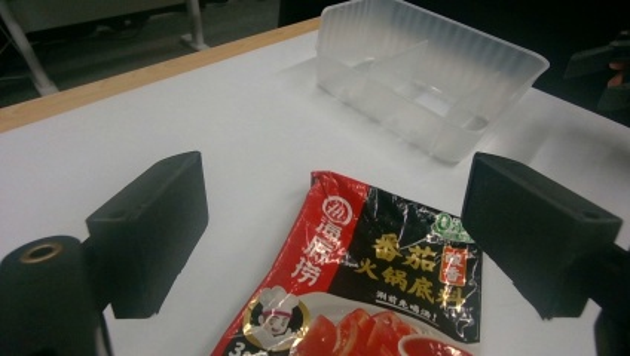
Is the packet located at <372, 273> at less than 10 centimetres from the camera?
No.
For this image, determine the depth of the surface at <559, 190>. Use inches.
The surface at <559, 190> sits about 3.0 inches away.
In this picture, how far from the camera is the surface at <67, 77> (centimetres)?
Around 152.9 centimetres.
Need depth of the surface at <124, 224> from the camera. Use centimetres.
It's 6.3 centimetres away.
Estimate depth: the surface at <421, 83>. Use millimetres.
Estimated at 454 millimetres.
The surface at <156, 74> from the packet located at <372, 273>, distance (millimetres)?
It comes to 380 millimetres.
